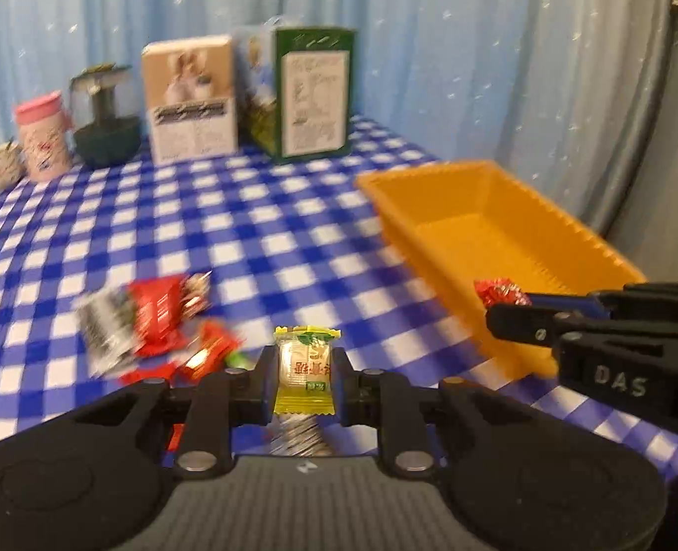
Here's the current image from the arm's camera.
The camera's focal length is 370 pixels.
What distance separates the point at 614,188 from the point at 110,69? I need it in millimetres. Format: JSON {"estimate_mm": 1444}
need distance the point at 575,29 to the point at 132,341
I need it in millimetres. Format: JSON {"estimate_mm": 1186}
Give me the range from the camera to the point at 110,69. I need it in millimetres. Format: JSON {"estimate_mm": 439}
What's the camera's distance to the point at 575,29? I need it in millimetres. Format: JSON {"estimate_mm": 696}
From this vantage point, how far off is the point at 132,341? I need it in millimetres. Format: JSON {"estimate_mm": 250}
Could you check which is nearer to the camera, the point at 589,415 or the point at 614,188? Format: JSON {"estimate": "point at 589,415"}
